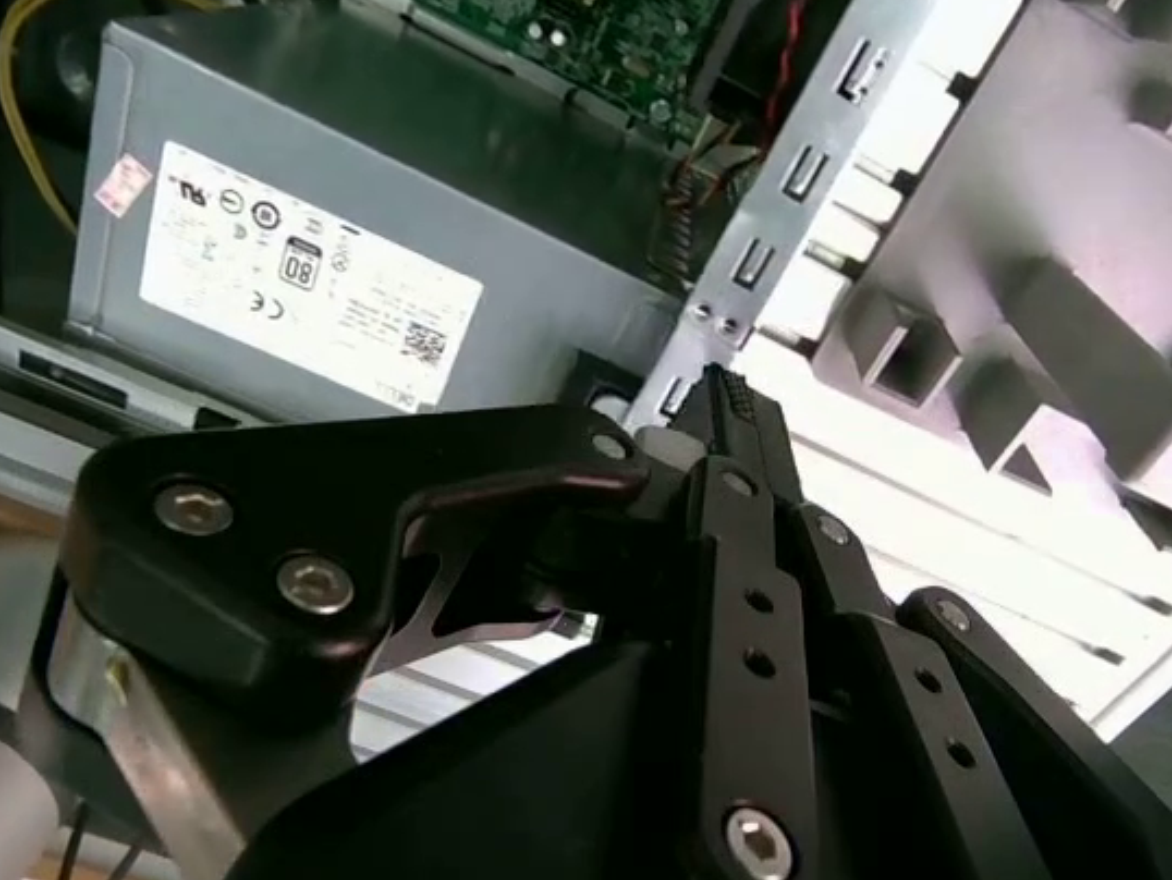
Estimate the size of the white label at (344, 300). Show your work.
Physical size ≈ 7.8 cm
Endpoints: (151, 219), (459, 348)
Size in the image = √((459 − 151)² + (348 − 219)²) = 334 px
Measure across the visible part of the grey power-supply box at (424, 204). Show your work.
Physical size ≈ 15.8 cm
Endpoints: (83, 219), (660, 194)
Size in the image = √((660 − 83)² + (219 − 194)²) = 578 px
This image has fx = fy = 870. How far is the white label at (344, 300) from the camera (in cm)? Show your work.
Distance from the camera = focal length × physical size ÷ size in the image = 870 × 7.8 ÷ 334 = 20.3 cm
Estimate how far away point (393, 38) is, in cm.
28.6
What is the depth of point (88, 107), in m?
0.34
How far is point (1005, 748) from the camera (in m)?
0.11
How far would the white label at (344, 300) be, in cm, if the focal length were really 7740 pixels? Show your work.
Distance from the camera = focal length × physical size ÷ size in the image = 7740 × 7.8 ÷ 334 = 180.8 cm
